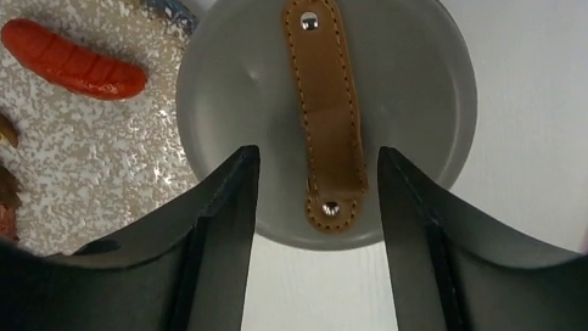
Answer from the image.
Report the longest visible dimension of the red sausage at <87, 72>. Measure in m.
close to 0.091 m
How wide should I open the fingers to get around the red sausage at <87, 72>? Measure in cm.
Something like 2.7 cm.
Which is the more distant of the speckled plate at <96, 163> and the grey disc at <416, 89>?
Looks like the speckled plate.
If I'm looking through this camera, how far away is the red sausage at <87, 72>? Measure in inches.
About 11.6 in from the camera.
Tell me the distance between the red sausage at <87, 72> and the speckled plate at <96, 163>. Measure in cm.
Roughly 7.5 cm in a straight line.
